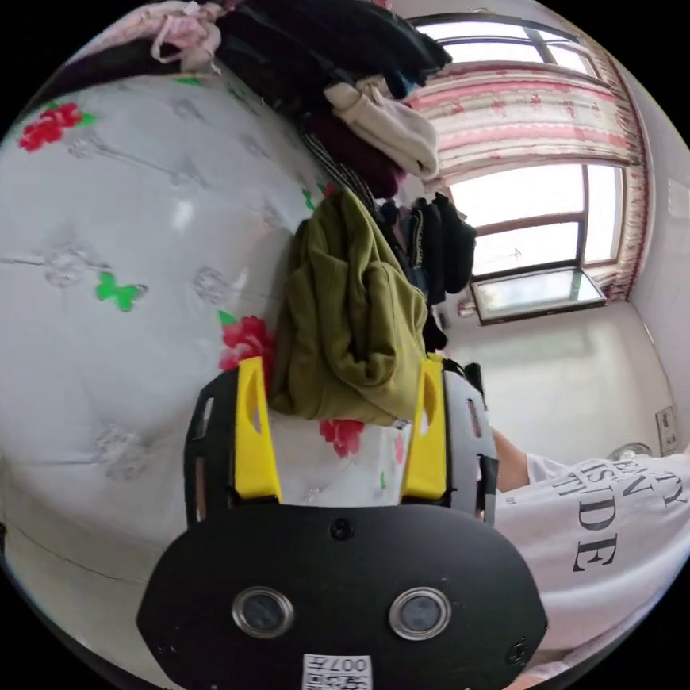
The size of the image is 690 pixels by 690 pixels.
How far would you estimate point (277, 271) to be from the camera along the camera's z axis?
0.233 meters

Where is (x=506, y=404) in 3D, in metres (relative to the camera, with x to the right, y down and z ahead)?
(1.440, 0.516, 1.630)

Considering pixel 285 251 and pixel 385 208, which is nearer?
pixel 285 251

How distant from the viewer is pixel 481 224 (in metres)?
1.677

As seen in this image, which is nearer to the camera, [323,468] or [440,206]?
[323,468]

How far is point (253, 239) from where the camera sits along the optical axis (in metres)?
0.207

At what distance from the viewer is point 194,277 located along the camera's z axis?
146 mm

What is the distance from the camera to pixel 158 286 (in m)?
0.119

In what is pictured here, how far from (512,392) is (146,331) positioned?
2297 mm

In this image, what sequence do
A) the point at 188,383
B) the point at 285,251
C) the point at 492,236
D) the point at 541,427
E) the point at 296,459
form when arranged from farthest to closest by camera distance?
the point at 492,236 > the point at 541,427 > the point at 285,251 > the point at 296,459 > the point at 188,383

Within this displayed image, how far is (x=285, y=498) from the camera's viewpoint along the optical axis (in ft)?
0.557

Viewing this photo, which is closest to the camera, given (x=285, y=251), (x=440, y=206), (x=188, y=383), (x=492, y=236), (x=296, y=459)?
(x=188, y=383)

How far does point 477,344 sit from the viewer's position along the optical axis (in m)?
2.052

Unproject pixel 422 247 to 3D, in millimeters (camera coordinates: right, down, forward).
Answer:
(197, -250, 523)

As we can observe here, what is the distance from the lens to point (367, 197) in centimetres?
45.1

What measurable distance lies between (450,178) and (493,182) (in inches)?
22.11

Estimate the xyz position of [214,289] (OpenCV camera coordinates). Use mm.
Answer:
(-106, -46, 161)

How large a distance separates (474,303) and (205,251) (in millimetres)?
2298

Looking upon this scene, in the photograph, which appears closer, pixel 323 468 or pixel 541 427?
pixel 323 468

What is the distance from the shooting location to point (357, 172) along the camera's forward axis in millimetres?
385

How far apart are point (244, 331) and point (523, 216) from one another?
2.441 m

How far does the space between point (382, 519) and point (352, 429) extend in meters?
0.262

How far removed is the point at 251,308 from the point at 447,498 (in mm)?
200
